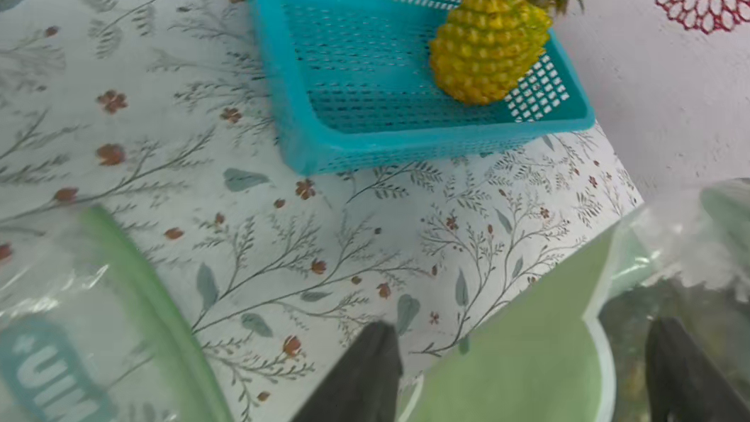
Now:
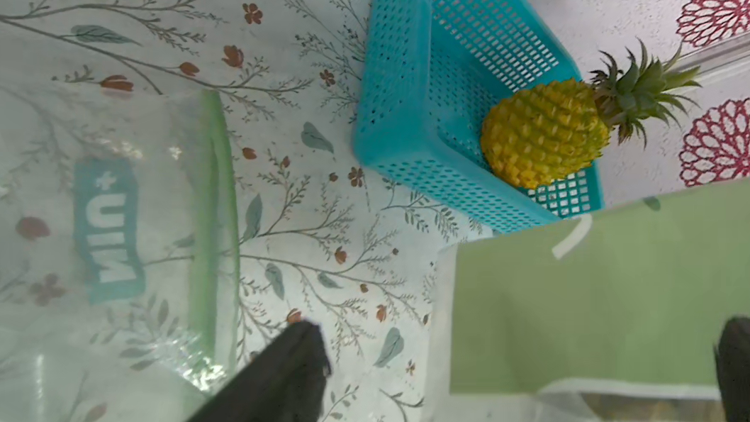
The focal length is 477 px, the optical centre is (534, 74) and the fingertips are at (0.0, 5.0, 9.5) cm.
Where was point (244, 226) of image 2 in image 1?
[198, 301]
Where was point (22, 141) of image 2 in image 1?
out of view
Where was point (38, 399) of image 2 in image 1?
out of view
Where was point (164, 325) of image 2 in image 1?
out of view
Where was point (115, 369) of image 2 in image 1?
out of view
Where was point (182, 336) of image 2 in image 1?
out of view
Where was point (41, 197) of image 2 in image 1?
out of view
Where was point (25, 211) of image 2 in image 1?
out of view
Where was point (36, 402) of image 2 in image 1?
out of view
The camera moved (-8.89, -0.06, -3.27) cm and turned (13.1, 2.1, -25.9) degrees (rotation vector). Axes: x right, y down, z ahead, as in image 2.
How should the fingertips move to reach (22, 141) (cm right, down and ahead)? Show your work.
In image 1: out of view, so can't triangulate
Estimated depth: about 21.9 cm
Right of the camera: about -23.6 cm
Down from the camera: about 2.9 cm
From the fingertips = (right, down, depth) - fingertips = (-23.6, 2.9, 21.9) - (0.0, 5.0, 9.5) = (-23.6, -2.1, 12.4) cm
Is that point where the fingertips would close? no
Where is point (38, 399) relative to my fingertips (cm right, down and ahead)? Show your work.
In image 1: out of view, so can't triangulate
Estimated depth: about 19.6 cm
Right of the camera: about -20.5 cm
Down from the camera: about 12.7 cm
From the fingertips = (right, down, depth) - fingertips = (-20.5, 12.7, 19.6) - (0.0, 5.0, 9.5) = (-20.5, 7.7, 10.1) cm
Is that point where the fingertips would close? no
